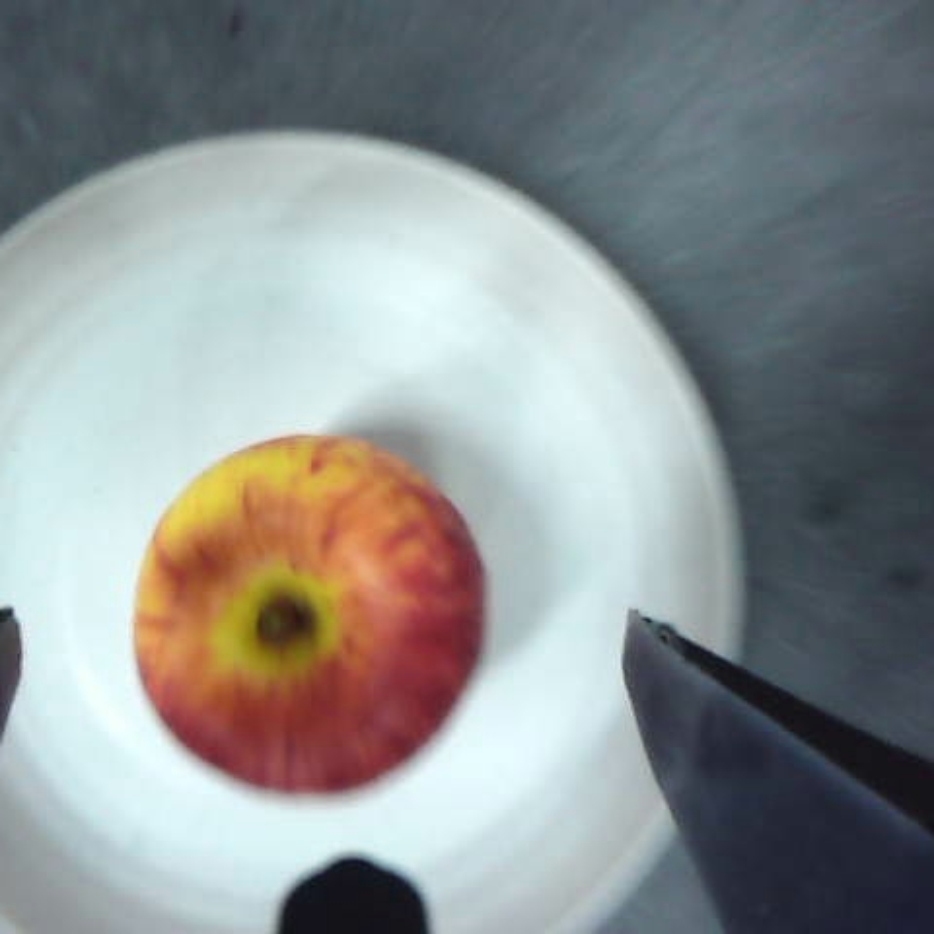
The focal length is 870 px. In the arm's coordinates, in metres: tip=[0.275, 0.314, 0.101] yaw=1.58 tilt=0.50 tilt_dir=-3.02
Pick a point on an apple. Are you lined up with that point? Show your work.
Apple: pixel (306, 611)
Spot straight below the gripper: (347, 627)
Offset right in the picture: about -0.007 m
Offset up in the picture: about 0.002 m
Picture right, in the arm's axes = (cos(yaw), sin(yaw)) = (cos(1.58), sin(1.58)) = (-0.009, 1.000)
Picture up, in the arm's axes = (-sin(yaw), cos(yaw)) = (-1.000, -0.009)
Move = offset right * picture right + offset up * picture up = -0.007 * (-0.009, 1.000) + 0.002 * (-1.000, -0.009) = (-0.002, -0.007) m
Goal = tip + move = (0.275, 0.314) + (-0.002, -0.007) = (0.273, 0.307) m
Length of the move = sqrt((-0.002)^2 + (-0.007)^2) = 0.007 m
Lined up (within 0.02 m)? 0.007 < 0.02, so yes
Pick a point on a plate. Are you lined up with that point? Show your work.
Plate: pixel (290, 294)
Spot straight below the gripper: (347, 627)
Offset right in the picture: about -0.018 m
Offset up in the picture: about 0.079 m
Picture right, in the arm's axes = (cos(yaw), sin(yaw)) = (cos(1.58), sin(1.58)) = (-0.009, 1.000)
Picture up, in the arm's axes = (-sin(yaw), cos(yaw)) = (-1.000, -0.009)
Move = offset right * picture right + offset up * picture up = -0.018 * (-0.009, 1.000) + 0.079 * (-1.000, -0.009) = (-0.079, -0.019) m
Goal = tip + move = (0.275, 0.314) + (-0.079, -0.019) = (0.196, 0.295) m
Length of the move = sqrt((-0.079)^2 + (-0.019)^2) = 0.081 m
Lined up (within 0.02 m)? 0.081 >= 0.02, so no
